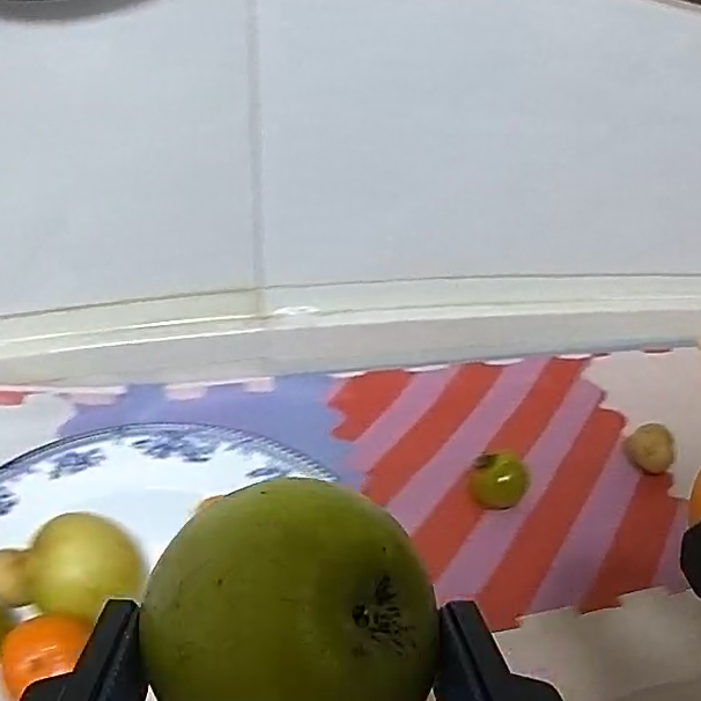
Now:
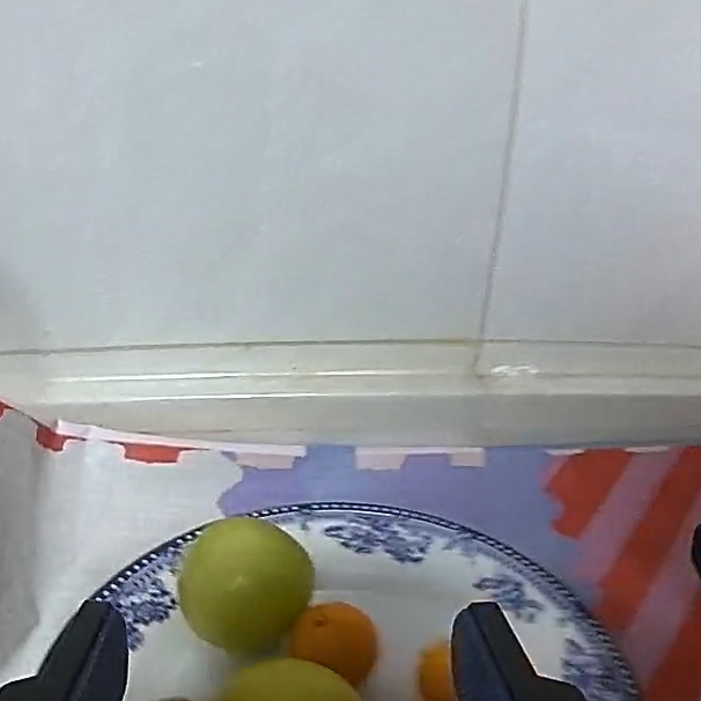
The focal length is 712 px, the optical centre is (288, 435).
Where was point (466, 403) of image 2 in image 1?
[251, 338]
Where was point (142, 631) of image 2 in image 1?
out of view
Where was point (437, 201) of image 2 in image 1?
[202, 179]
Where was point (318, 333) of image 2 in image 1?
[127, 294]
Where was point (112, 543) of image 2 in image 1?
out of view
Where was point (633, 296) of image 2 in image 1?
[391, 238]
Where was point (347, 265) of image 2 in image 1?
[140, 237]
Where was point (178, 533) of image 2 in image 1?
[20, 453]
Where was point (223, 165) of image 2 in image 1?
[37, 171]
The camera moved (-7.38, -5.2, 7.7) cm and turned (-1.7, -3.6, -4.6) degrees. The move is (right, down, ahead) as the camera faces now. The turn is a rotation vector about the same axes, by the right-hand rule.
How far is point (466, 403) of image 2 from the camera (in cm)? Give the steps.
In image 1: (251, 338)
Lens distortion: small
Corrected for the turn = (251, 338) rotated by (1.7, 3.6, 4.6) degrees = (304, 316)
Disparity in x = 304 - 466 = -162 px
Pixels from centre = 304 - 288 = 16 px
Depth = (focal length * move right - pixels from centre * move ahead) / disparity = (712 * (-7.38) - 16 * 7.7) / (-162) = (-5254.56 - 123.2) / (-162) = -5377.76 / (-162) = 33.2 cm
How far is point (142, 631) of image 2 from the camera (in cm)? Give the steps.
In image 1: out of view, so can't triangulate
Depth by eye ~ 25.7 cm
